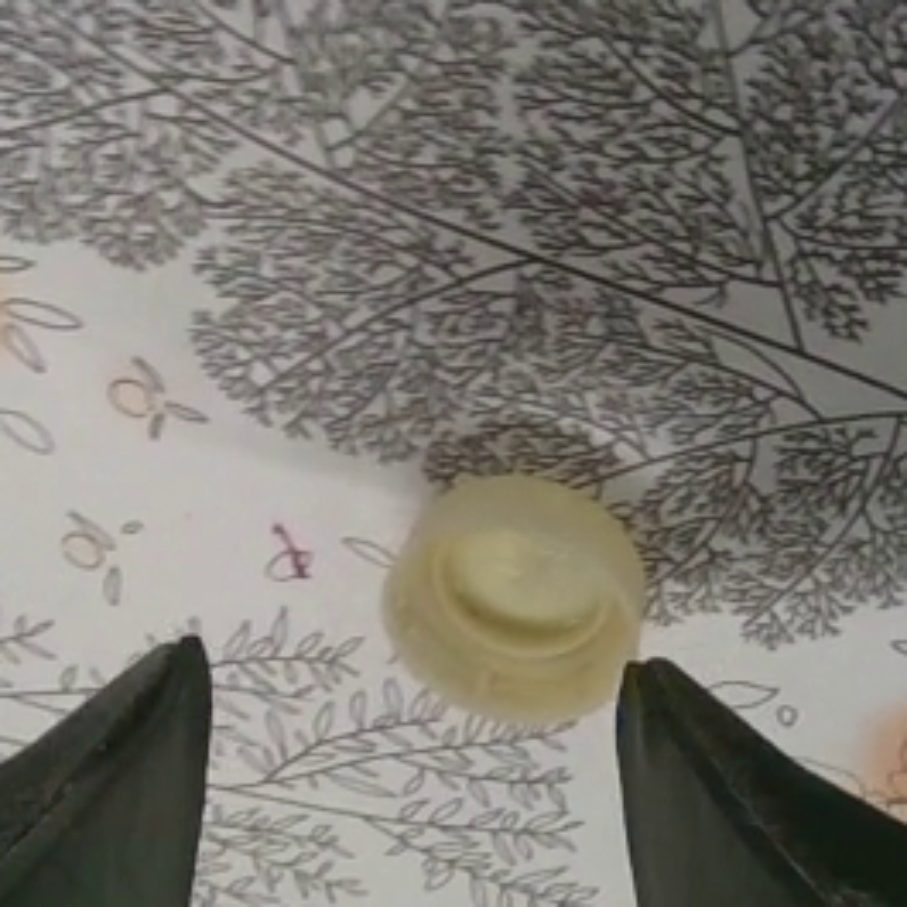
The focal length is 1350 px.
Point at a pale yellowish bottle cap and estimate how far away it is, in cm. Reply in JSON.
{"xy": [515, 586], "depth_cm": 15.9}
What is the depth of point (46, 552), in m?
0.19
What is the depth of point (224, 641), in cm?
18.8
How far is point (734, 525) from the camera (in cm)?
15.4
